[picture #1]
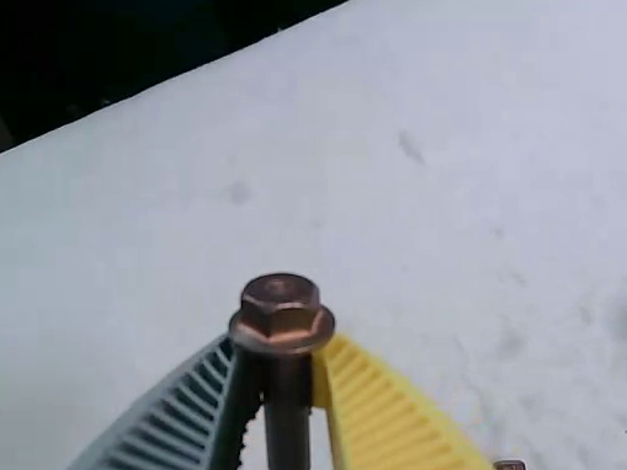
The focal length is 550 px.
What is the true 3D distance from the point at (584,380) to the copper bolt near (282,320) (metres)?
0.262 m
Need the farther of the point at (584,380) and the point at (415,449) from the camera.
The point at (584,380)
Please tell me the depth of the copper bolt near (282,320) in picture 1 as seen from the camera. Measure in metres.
0.108 m
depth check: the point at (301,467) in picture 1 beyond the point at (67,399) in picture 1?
No
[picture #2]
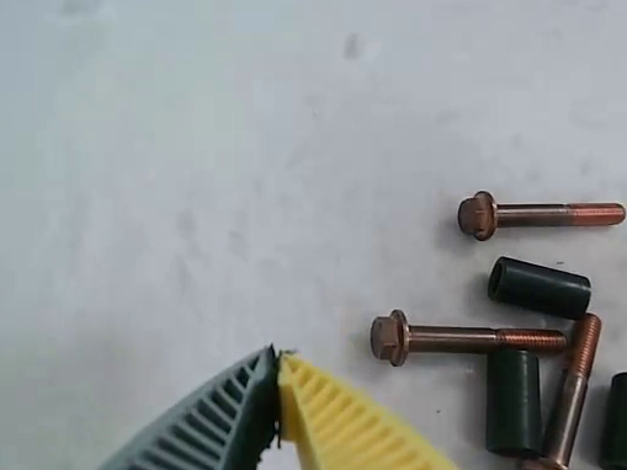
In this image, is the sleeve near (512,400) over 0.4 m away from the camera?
No
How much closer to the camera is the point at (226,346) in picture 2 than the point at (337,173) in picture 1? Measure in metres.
0.181 m
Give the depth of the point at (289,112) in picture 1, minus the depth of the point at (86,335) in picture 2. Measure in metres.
0.211 m
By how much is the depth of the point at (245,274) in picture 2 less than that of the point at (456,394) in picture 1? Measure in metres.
0.084 m
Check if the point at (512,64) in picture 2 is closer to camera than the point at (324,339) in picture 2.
No
